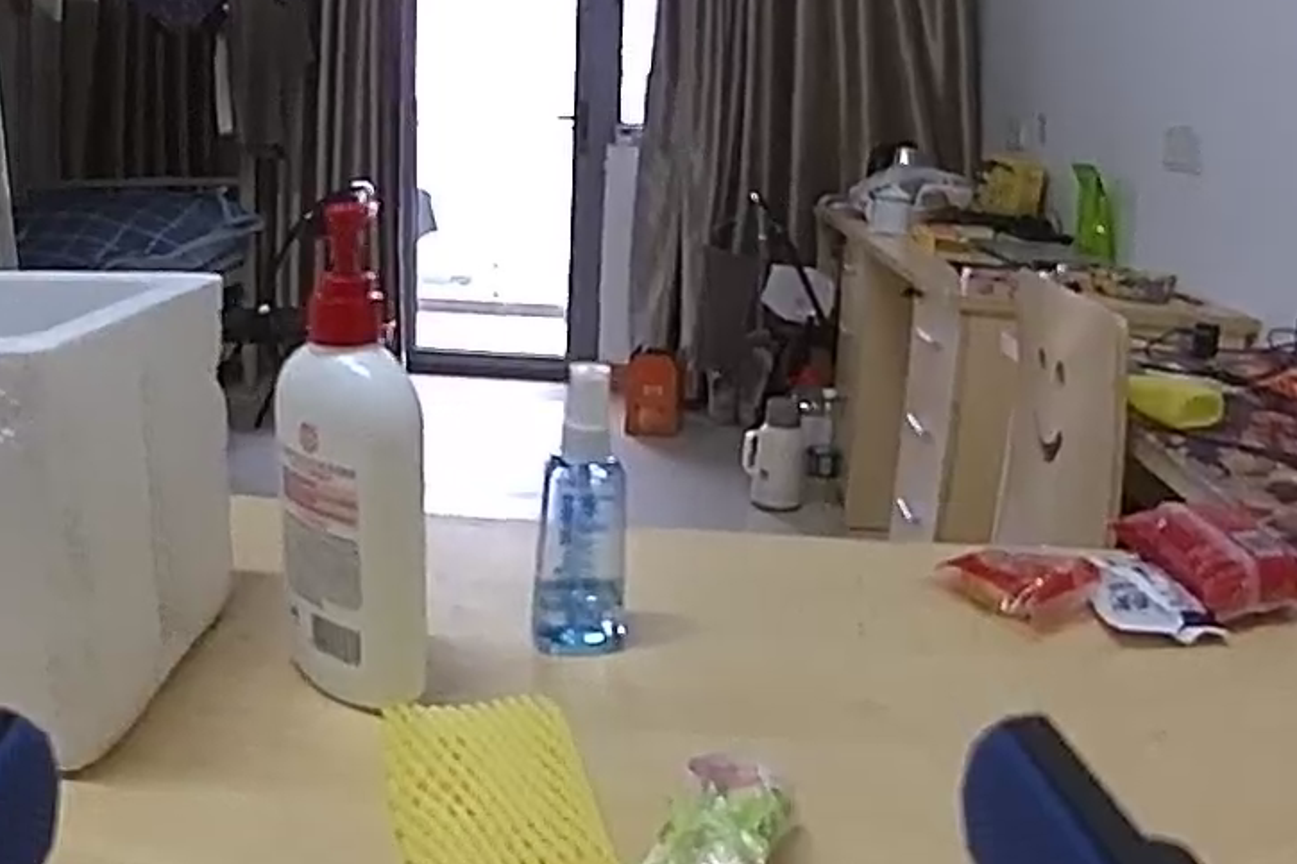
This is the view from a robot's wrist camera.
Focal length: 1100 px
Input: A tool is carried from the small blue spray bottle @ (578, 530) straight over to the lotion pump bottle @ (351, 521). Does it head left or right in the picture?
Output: left
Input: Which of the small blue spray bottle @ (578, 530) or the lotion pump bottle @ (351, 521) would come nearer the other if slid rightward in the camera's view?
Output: the lotion pump bottle
